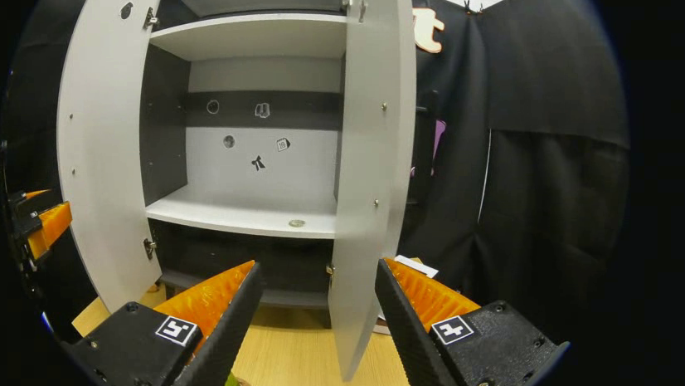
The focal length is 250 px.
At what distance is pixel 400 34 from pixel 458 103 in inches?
41.06

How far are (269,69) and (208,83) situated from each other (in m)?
0.195

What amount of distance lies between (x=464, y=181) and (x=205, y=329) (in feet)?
4.005

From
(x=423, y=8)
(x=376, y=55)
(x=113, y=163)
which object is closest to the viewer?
(x=376, y=55)

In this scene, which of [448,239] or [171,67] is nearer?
[171,67]

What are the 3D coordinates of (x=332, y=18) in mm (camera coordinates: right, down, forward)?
(-6, -354, 343)

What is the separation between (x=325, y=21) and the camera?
0.346m

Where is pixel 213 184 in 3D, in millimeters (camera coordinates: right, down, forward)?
(-401, -26, 714)

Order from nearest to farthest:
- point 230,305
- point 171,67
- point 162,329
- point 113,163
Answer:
point 162,329
point 230,305
point 113,163
point 171,67

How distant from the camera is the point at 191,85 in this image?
598 millimetres

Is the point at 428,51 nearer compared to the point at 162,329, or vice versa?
the point at 162,329

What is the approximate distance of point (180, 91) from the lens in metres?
0.556

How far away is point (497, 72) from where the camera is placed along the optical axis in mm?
846

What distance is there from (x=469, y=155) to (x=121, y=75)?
131.0cm

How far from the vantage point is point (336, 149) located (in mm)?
725

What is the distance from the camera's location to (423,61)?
947mm

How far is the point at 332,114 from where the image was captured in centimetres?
68.9

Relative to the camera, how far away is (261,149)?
699mm

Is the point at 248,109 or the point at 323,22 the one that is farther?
the point at 248,109

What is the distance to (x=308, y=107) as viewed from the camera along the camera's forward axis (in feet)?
2.214

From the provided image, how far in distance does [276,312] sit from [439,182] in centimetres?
91.5

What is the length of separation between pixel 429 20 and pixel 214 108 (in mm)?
1080

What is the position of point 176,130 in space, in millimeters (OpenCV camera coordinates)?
(-471, -198, 579)
